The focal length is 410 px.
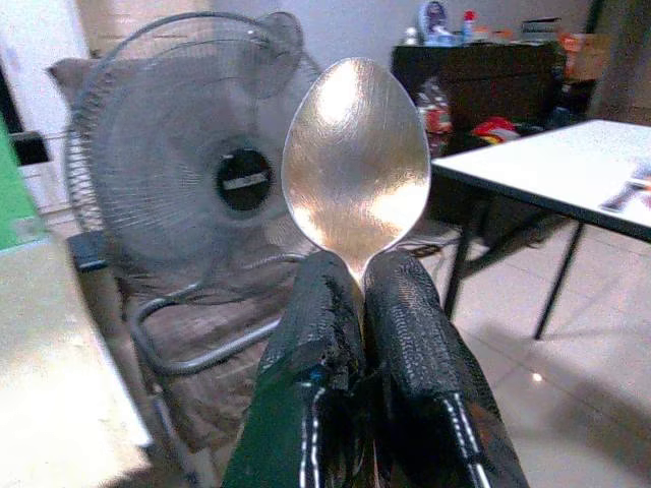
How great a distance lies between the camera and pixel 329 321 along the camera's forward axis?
0.220 feet

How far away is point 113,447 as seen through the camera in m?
0.245

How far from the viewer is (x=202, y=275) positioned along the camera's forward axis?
65.8 centimetres

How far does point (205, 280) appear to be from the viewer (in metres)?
0.668

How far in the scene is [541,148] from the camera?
2.743 feet

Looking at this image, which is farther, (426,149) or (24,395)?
(24,395)

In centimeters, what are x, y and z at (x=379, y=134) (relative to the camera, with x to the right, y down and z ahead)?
(1.5, -2.9, 11.4)

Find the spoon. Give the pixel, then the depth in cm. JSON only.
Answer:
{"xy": [355, 164], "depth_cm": 11.6}

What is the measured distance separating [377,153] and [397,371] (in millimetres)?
69

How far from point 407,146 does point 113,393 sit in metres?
0.271

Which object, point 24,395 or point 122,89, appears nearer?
point 24,395

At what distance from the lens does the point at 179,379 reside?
2.128 feet

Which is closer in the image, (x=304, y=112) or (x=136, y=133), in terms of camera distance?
(x=304, y=112)

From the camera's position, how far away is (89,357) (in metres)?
0.313

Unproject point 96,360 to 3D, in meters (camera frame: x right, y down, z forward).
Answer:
(-0.173, 0.090, 0.311)

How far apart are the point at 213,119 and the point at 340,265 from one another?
0.521 metres

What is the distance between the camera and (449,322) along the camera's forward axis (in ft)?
0.227
